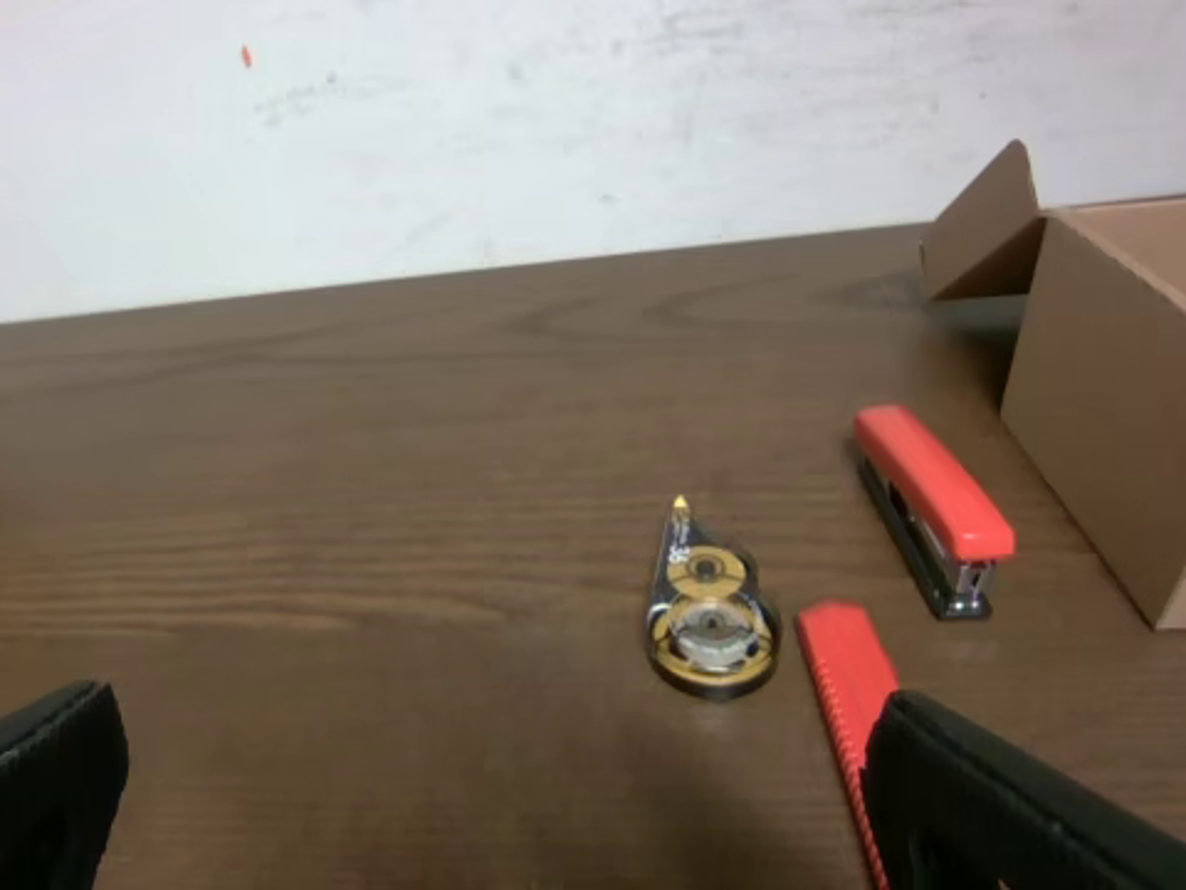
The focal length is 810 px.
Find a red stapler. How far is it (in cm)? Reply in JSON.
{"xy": [947, 527], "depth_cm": 26.9}
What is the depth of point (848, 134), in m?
0.546
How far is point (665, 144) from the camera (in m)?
0.555
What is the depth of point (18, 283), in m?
0.639
